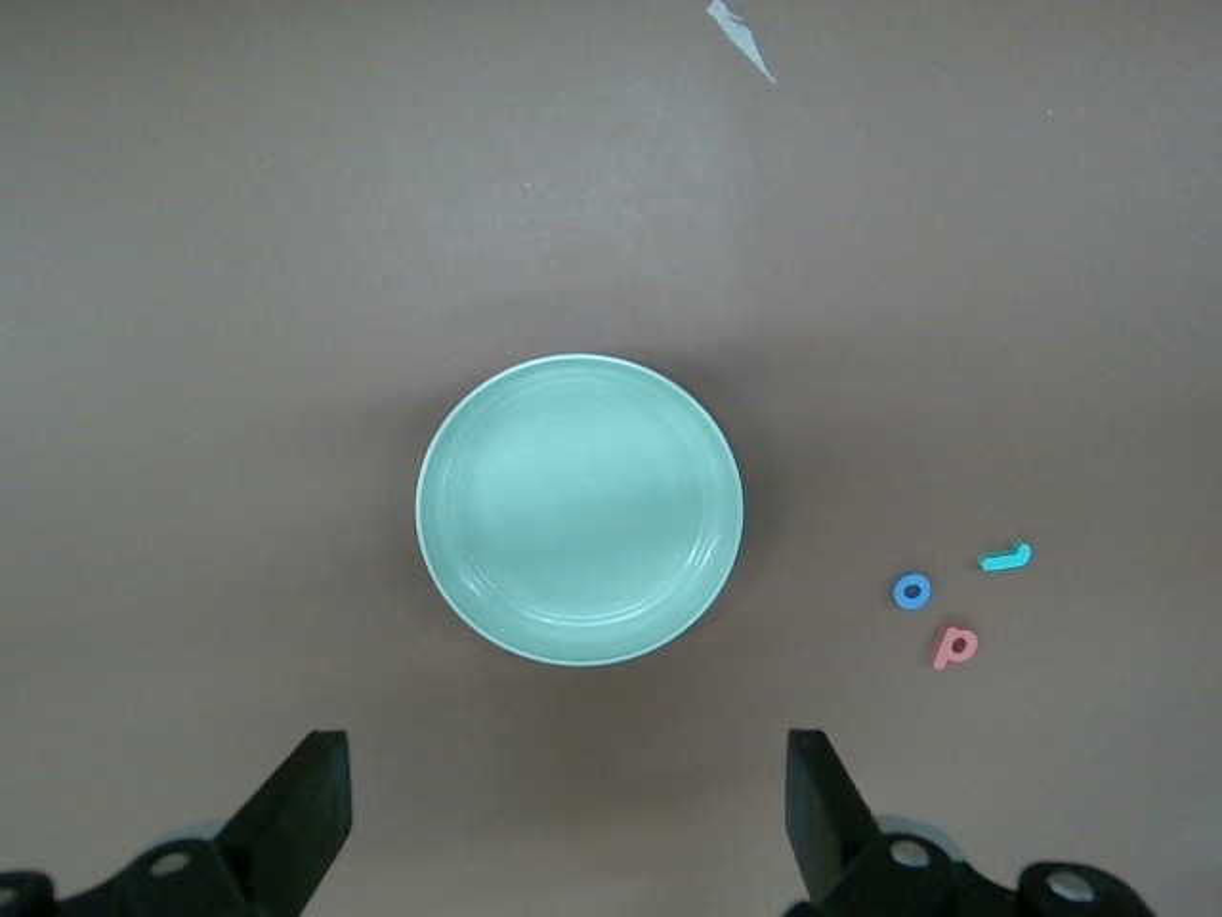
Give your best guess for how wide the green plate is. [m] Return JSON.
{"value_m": 0.196}
